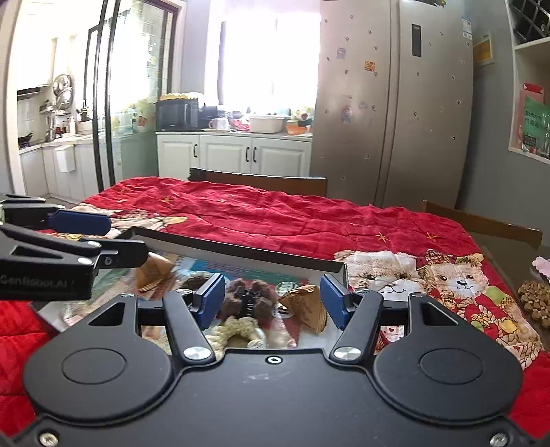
> Depth estimate for the shallow black tray at 240,252, please. In m, please. Return JSON.
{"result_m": 0.33}
> Estimate depth: the folded brown paper packet at 305,307. In m, please. Return JSON.
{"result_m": 0.25}
> Would the spot at pixel 360,159 be farther from the viewpoint than the spot at pixel 218,28? Return JSON.
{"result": false}
> What is the distance between the camera and the spot at pixel 432,169? In m, please. Return JSON.
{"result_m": 1.21}
> Which would the camera see as farther away: the spot at pixel 329,104 or the spot at pixel 189,68? Return JSON.
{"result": "spot at pixel 189,68"}
> Give me the depth of the spot at pixel 97,207. In m, please. Return JSON.
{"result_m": 0.51}
> How far from the camera would you say the spot at pixel 226,11 is? In m, please. Return JSON.
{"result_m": 1.86}
> Could you tell me how far apart the spot at pixel 226,11 and the spot at pixel 360,159 really are? In m, please. Return JSON.
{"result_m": 2.00}
